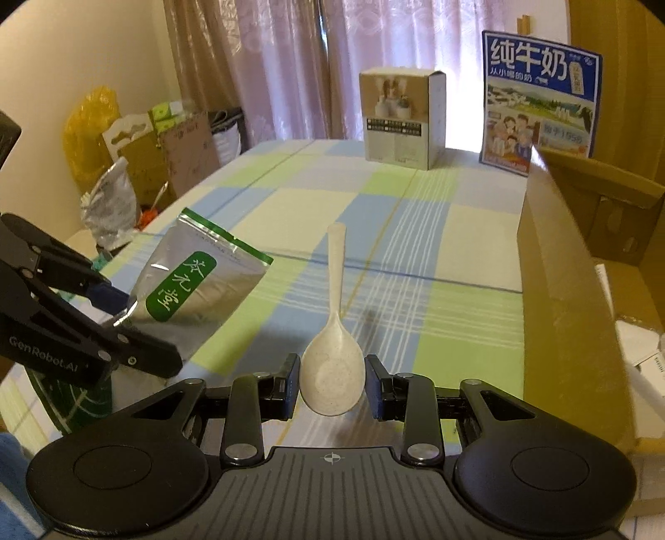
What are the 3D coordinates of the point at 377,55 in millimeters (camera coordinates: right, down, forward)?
(214, -1060, 1116)

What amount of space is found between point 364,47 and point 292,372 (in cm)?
149.3

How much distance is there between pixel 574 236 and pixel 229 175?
2.011ft

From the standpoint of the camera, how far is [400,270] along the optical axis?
0.33 m

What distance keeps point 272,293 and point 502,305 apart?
23.5 cm

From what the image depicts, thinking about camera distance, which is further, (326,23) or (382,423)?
(326,23)

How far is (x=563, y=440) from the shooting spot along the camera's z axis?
2.01 inches

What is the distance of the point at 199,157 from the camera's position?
1.20 meters

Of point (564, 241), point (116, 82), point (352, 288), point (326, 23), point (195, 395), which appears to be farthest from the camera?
point (116, 82)

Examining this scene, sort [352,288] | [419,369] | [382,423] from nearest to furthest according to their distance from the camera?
1. [382,423]
2. [419,369]
3. [352,288]

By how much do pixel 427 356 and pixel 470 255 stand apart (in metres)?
0.15

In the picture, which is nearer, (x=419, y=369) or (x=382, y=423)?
(x=382, y=423)

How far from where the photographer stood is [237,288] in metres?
0.20

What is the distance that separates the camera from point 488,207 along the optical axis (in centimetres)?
40.7

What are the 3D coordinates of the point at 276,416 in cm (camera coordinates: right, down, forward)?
(-1.8, 4.2, 9.8)

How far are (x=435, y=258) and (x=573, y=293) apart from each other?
204mm

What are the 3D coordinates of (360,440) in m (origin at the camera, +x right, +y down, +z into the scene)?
(0.021, 0.105, 0.198)

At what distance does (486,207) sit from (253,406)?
0.44m

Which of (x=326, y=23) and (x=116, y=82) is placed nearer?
(x=326, y=23)

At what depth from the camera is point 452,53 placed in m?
0.97

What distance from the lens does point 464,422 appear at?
3.03 inches

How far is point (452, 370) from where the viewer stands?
0.761ft

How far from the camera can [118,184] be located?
3.017 ft
